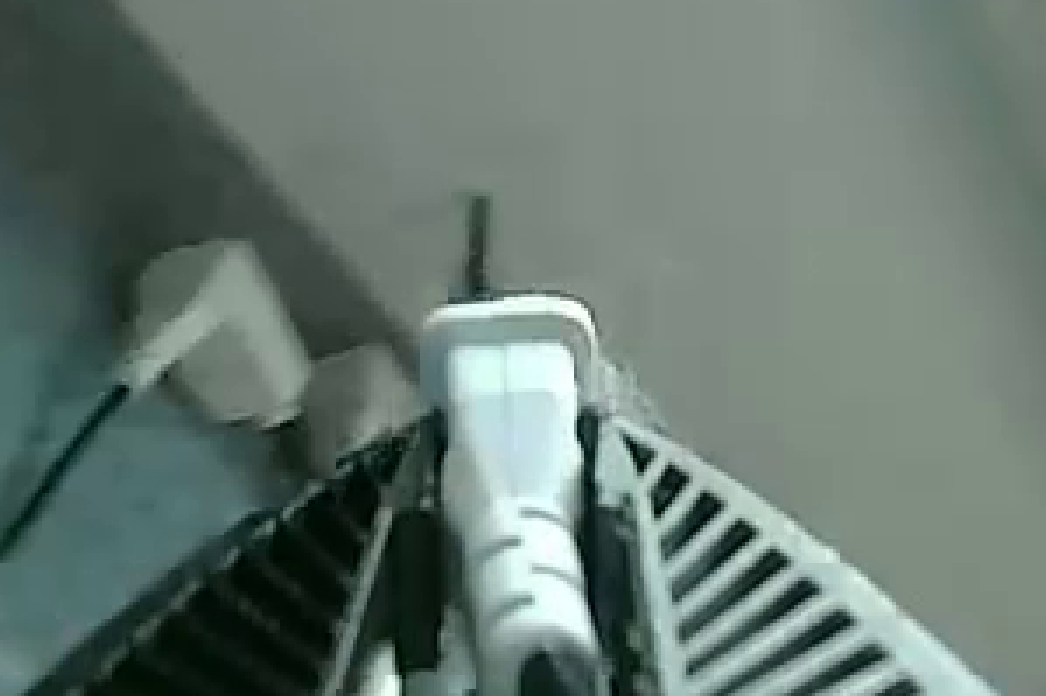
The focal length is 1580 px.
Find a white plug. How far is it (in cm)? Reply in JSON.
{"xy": [215, 330], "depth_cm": 42.3}
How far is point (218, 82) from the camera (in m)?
0.49
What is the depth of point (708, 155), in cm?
51.0
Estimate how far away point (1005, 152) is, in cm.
48.4
